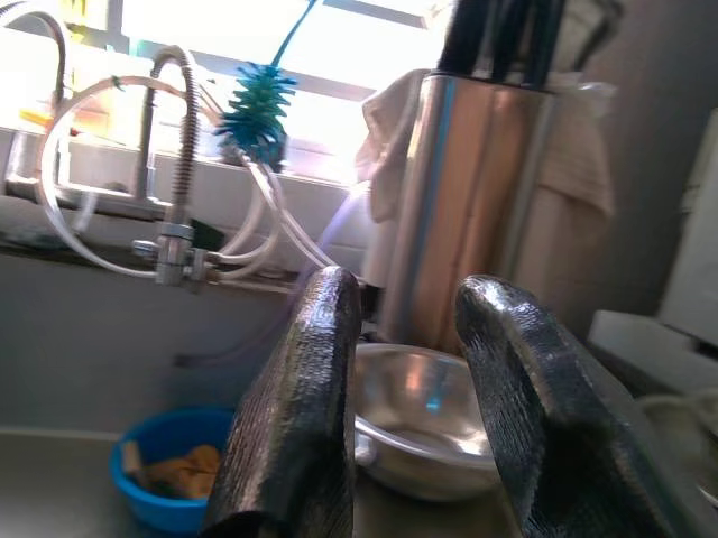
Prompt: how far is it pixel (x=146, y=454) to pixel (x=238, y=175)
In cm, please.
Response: A straight line from pixel (x=146, y=454) to pixel (x=238, y=175) would be 34.8 cm long.

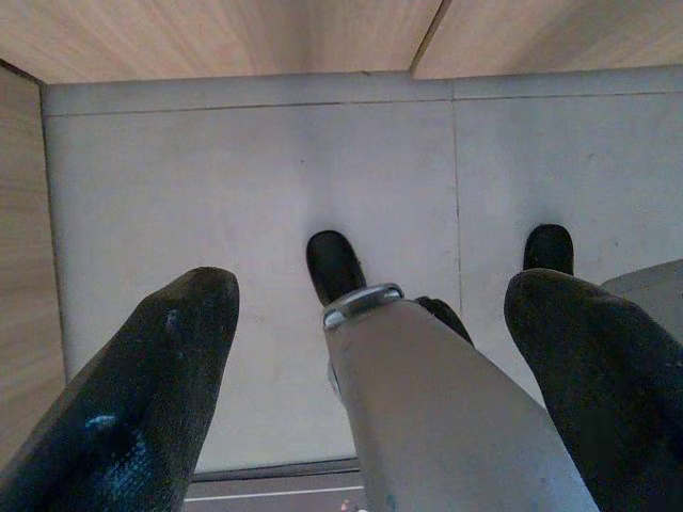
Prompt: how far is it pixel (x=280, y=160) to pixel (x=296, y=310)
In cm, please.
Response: A straight line from pixel (x=280, y=160) to pixel (x=296, y=310) would be 21.7 cm long.

